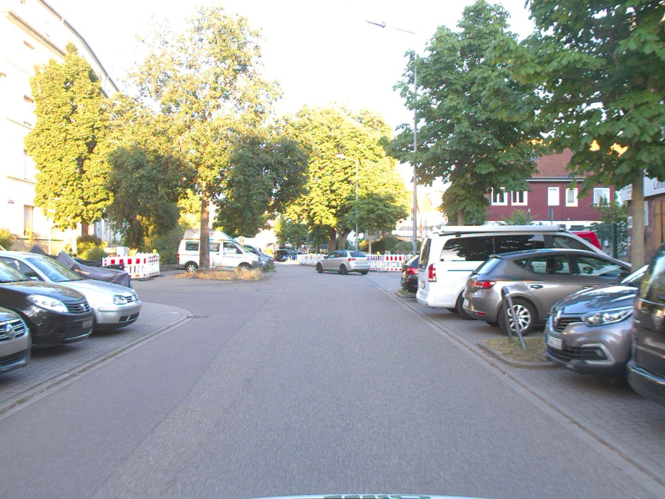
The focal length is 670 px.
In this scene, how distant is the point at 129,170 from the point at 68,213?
572 centimetres

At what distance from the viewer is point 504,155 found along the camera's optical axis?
20462 mm

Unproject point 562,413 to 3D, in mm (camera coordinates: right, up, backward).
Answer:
(2225, -1516, -6465)

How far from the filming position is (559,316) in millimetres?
7557

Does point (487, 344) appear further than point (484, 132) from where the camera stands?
No

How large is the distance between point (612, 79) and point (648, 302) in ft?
16.7

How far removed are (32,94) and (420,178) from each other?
2129cm

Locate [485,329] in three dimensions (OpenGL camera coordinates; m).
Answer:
(2.88, -1.44, -12.60)

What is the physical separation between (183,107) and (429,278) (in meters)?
21.3

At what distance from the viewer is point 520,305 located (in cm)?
1162

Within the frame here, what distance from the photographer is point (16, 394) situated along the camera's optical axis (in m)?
7.36

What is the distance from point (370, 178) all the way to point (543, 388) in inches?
1865

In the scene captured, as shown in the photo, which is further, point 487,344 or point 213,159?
point 213,159

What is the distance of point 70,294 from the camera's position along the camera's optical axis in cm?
1020

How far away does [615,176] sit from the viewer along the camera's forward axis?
10533 mm

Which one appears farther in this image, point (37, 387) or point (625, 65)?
point (625, 65)

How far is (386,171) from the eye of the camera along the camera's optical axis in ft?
216

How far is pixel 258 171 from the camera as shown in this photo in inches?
1274

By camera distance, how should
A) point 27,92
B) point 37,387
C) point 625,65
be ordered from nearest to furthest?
point 37,387, point 625,65, point 27,92

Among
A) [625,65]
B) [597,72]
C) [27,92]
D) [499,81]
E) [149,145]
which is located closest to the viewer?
[625,65]

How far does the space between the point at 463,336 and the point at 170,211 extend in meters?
36.7

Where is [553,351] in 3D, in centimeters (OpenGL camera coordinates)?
(258, -113, -781)

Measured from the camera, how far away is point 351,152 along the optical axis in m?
64.4
